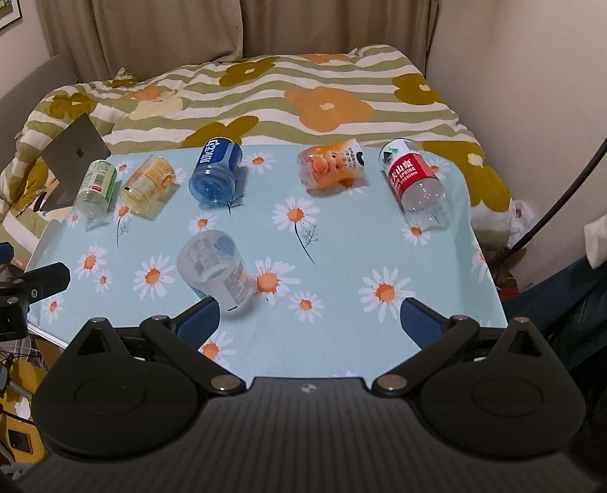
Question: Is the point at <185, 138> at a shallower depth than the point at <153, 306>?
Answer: no

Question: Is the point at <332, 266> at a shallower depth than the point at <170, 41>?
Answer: yes

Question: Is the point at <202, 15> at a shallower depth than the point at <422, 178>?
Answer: no

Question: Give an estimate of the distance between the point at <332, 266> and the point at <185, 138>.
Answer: 74.9 cm

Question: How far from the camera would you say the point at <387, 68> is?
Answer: 101.8 cm

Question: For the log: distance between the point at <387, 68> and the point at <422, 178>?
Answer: 96.6 cm

